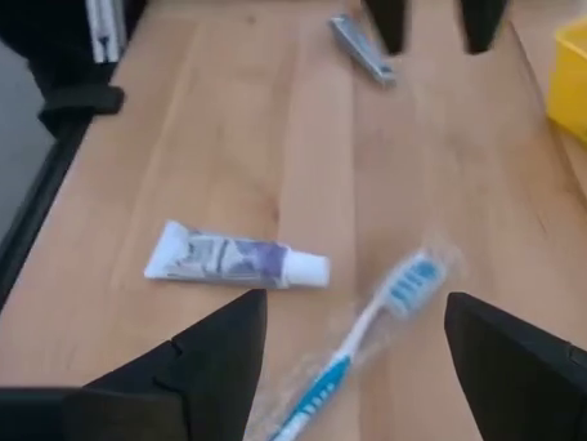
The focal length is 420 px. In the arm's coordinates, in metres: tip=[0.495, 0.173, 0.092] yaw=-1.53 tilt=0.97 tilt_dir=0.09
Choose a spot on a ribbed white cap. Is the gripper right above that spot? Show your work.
Ribbed white cap: at (305, 271)
Where the gripper would land: (366, 400)
Error right in the image ≈ -0.028 m
Error up in the image ≈ 0.058 m
Image right, in the arm's axes = (cos(yaw), sin(yaw)) = (cos(-1.53), sin(-1.53)) = (0.041, -0.999)
Image up, in the arm's axes = (-sin(yaw), cos(yaw)) = (0.999, 0.041)
Move = error right * image right + error up * image up = -0.028 * (0.041, -0.999) + 0.058 * (0.999, 0.041) = (0.057, 0.030) m
Goal = tip + move = (0.495, 0.173) + (0.057, 0.030) = (0.552, 0.203) m
Distance to move = sqrt(0.057^2 + 0.030^2) = 0.064 m
Lined up (within 0.02 m)? 0.064 >= 0.02, so no
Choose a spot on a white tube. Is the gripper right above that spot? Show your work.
White tube: at (196, 255)
Where the gripper would land: (366, 400)
Error right in the image ≈ -0.087 m
Error up in the image ≈ 0.072 m
Image right, in the arm's axes = (cos(yaw), sin(yaw)) = (cos(-1.53), sin(-1.53)) = (0.041, -0.999)
Image up, in the arm's axes = (-sin(yaw), cos(yaw)) = (0.999, 0.041)
Move = error right * image right + error up * image up = -0.087 * (0.041, -0.999) + 0.072 * (0.999, 0.041) = (0.068, 0.090) m
Goal = tip + move = (0.495, 0.173) + (0.068, 0.090) = (0.563, 0.263) m
Distance to move = sqrt(0.068^2 + 0.090^2) = 0.113 m
Lined up (within 0.02 m)? 0.113 >= 0.02, so no
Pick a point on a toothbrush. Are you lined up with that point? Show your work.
Toothbrush: at (416, 277)
Where the gripper would land: (366, 400)
Error right in the image ≈ 0.028 m
Error up in the image ≈ 0.057 m
Image right, in the arm's axes = (cos(yaw), sin(yaw)) = (cos(-1.53), sin(-1.53)) = (0.041, -0.999)
Image up, in the arm's axes = (-sin(yaw), cos(yaw)) = (0.999, 0.041)
Move = error right * image right + error up * image up = 0.028 * (0.041, -0.999) + 0.057 * (0.999, 0.041) = (0.058, -0.026) m
Goal = tip + move = (0.495, 0.173) + (0.058, -0.026) = (0.553, 0.147) m
Distance to move = sqrt(0.058^2 + (-0.026)^2) = 0.064 m
Lined up (within 0.02 m)? 0.064 >= 0.02, so no
